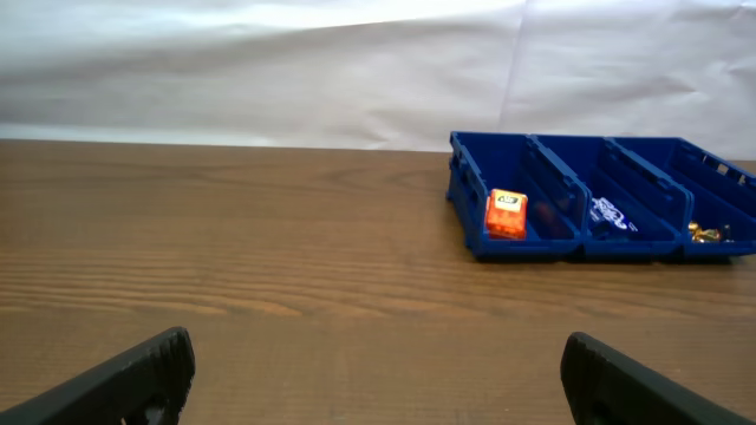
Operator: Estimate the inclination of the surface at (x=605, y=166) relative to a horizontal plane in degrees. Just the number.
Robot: 89
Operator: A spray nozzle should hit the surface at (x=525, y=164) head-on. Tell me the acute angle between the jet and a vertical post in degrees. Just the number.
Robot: 88
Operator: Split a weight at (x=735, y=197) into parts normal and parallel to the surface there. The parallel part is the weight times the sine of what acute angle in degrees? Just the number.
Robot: 88
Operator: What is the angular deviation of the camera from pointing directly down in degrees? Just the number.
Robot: 57
